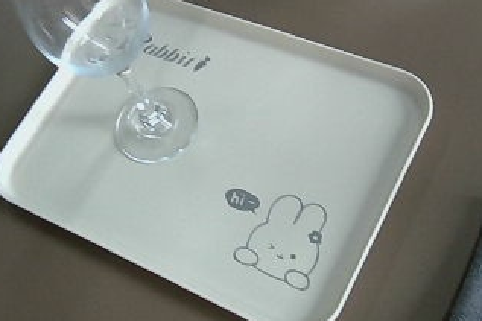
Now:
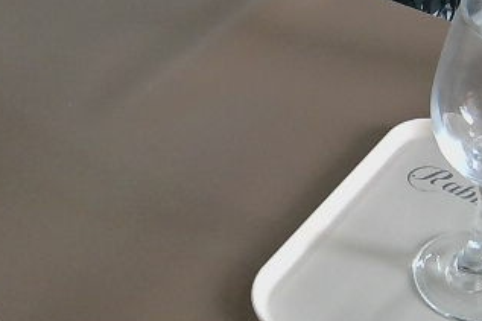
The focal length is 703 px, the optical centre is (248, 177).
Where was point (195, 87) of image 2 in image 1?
out of view
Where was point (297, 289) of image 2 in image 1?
[32, 163]
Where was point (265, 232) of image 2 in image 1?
[9, 120]
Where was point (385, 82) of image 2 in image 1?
out of view
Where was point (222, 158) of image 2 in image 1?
out of view
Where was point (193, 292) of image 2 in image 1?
out of view
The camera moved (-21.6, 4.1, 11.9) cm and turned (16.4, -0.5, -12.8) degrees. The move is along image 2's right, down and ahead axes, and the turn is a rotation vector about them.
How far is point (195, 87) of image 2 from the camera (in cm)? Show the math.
Same point in image 1: out of view, so can't triangulate
Depth ~ 60.3 cm
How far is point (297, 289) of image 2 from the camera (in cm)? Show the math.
Same point in image 1: (32, 163)
Lens distortion: small
With the camera's turn undone = (32, 163) rotated by (-16.4, 0.5, 12.8) degrees = (19, 318)
Parallax in x = 19 - 297 = -278 px
Pixels from centre = 19 - 248 = -229 px
Depth = (focal length * move right - pixels from centre * move ahead) / parallax = (703 * (-21.6) - (-229) * 11.9) / (-278) = (-15184.8 - (-2725.1)) / (-278) = -12459.7 / (-278) = 44.8 cm
